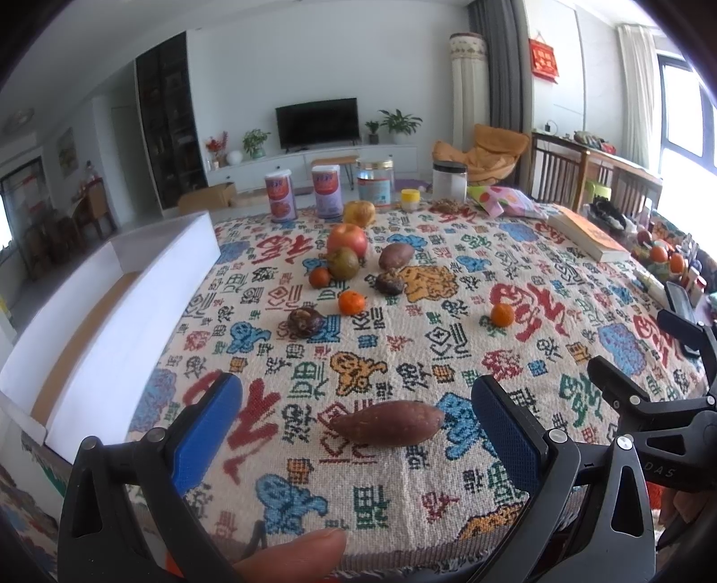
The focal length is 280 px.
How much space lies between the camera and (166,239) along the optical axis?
0.464 metres

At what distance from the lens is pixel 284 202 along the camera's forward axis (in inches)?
24.25

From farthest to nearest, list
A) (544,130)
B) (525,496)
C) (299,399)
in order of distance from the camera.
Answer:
(544,130), (299,399), (525,496)

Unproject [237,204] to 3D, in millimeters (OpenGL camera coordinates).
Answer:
(-1237, 975, -2618)

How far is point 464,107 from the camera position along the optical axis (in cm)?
222.1

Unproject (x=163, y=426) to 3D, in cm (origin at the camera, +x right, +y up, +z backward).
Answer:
(-21.1, -14.3, -22.6)

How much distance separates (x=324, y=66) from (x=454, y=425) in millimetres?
3293

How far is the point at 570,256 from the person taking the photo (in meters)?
0.439

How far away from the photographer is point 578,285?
365 mm

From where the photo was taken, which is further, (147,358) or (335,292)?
(335,292)

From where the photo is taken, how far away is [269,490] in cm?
18.3

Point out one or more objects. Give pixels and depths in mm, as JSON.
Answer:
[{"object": "red apple", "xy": [346, 239], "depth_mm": 434}, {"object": "long white box", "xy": [134, 287], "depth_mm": 270}, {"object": "brown sweet potato", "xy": [387, 428], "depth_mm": 200}, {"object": "greenish fruit", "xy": [343, 263], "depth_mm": 396}, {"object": "yellow apple", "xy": [359, 213], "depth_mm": 553}]

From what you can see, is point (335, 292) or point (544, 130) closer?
point (335, 292)

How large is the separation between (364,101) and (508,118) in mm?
1521

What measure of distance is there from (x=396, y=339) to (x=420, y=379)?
0.063 meters

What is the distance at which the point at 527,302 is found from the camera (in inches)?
13.64

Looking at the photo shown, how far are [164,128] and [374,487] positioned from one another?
383.1 cm

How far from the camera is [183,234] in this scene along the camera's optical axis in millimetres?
391
